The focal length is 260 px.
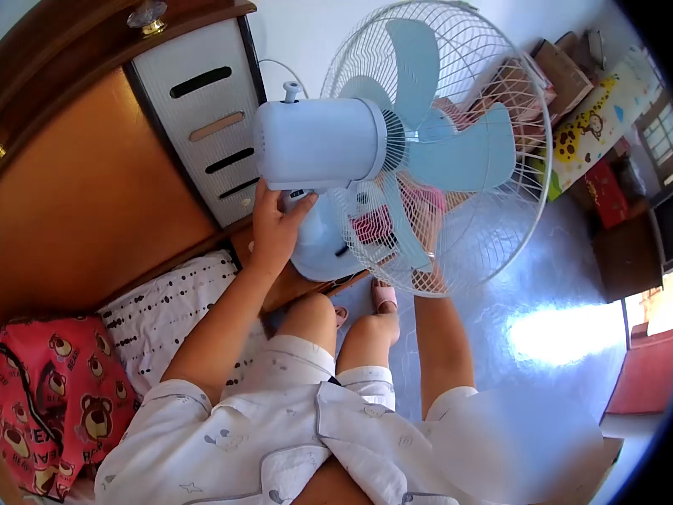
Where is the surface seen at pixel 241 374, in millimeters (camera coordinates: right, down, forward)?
(-224, 301, 553)

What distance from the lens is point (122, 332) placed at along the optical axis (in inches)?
20.29

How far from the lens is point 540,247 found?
170.2cm

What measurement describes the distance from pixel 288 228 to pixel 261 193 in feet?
0.196

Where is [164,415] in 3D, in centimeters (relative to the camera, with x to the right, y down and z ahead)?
(-16.6, 16.9, 18.1)

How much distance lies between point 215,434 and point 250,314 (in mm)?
177

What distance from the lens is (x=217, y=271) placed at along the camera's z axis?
61.3cm

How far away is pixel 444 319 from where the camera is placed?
38.8cm

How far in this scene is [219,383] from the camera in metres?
0.304

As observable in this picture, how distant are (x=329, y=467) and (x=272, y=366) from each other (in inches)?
12.83

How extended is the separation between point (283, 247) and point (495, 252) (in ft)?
4.772

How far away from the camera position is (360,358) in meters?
0.580

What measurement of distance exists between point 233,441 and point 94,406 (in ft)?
1.402

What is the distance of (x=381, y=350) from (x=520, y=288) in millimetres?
1379

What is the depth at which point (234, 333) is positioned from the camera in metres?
0.319

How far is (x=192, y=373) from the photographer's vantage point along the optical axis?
0.916ft

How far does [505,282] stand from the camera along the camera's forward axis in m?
1.410

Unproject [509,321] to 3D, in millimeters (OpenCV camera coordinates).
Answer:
(1045, 402, 1257)
